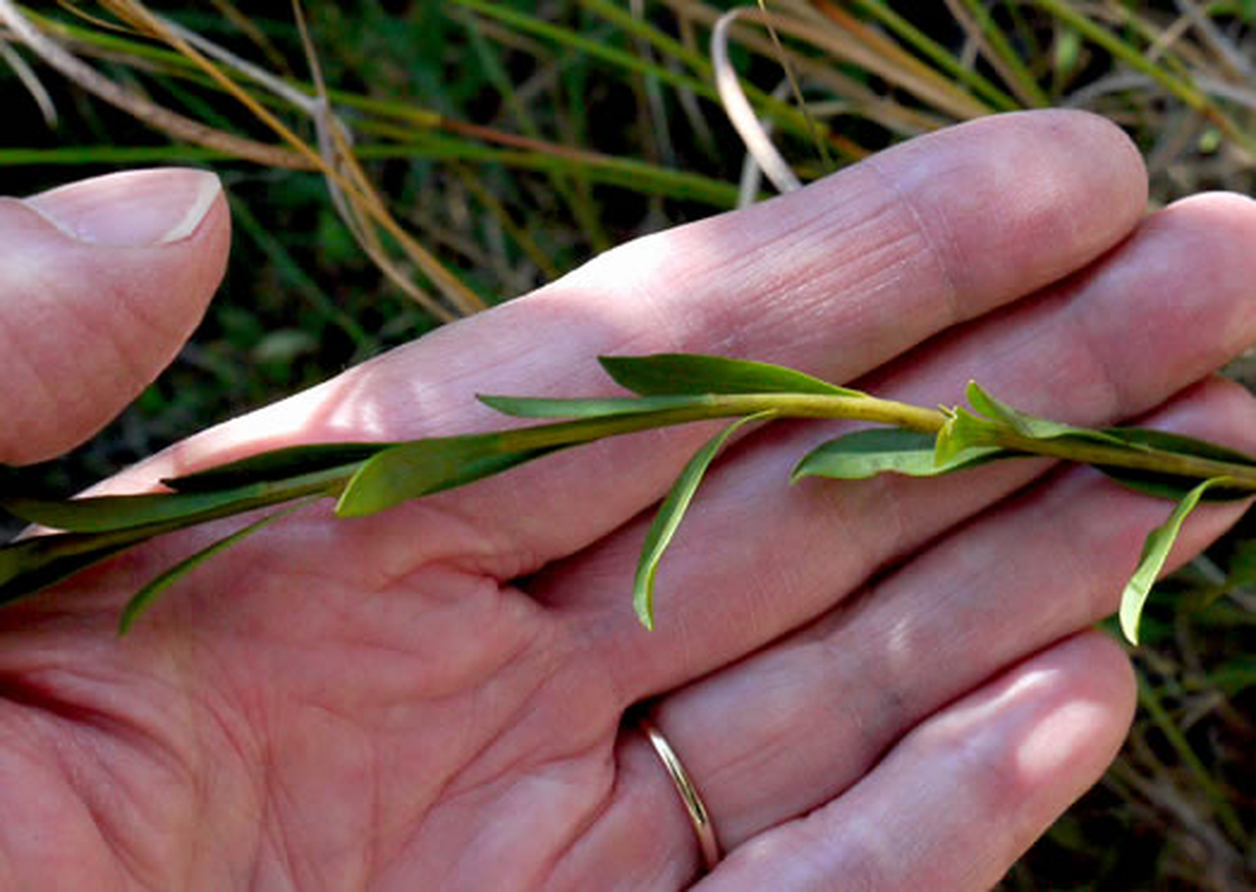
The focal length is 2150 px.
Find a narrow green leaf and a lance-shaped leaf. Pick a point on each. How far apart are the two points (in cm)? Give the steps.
Narrow green leaf: at (711, 376), depth ~ 24.4 cm
Lance-shaped leaf: at (484, 457), depth ~ 24.2 cm
Gap in the image plane ~ 2.7 cm
Depth gap = 24.4 - 24.2 = 0.2 cm
Total distance = sqrt(gap in the image plane**2 + depth gap**2) = sqrt(2.7**2 + 0.2**2) = 2.7 cm
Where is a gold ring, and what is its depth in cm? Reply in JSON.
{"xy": [685, 792], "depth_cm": 28.1}
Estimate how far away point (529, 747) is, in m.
0.274
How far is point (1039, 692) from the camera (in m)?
0.279
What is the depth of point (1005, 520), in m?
0.286
